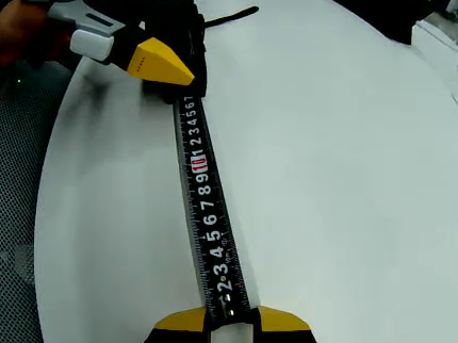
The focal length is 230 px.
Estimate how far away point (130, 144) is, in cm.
17.5
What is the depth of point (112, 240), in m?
0.145
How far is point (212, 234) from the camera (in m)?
0.122
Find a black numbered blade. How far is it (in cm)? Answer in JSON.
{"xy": [219, 271], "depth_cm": 11.4}
